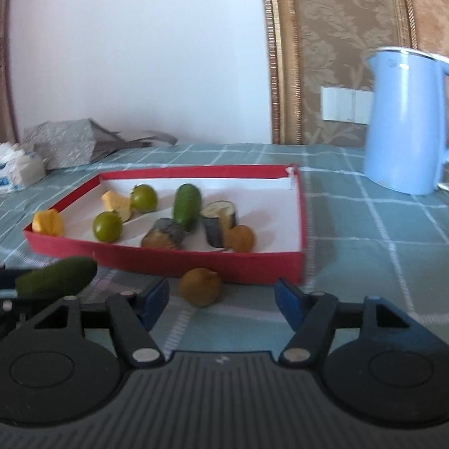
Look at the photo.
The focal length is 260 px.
<question>Looking through the back of a transparency of this image, is the brown fruit @ [199, 284] on the right or left of the light blue electric kettle @ [408, 153]?</question>
<answer>right</answer>
<question>Suppose you list the objects from nearest to farthest relative to the camera. Is the brown fruit @ [199, 284] listed earlier than the light blue electric kettle @ [408, 153]?</question>
<answer>yes</answer>
<question>If you scatter-plot the objects' pixel coordinates on matplotlib's default y-up axes without inverting them, which of the light blue electric kettle @ [408, 153] or the brown fruit @ [199, 284] is plotted lower?</question>
<answer>the light blue electric kettle</answer>
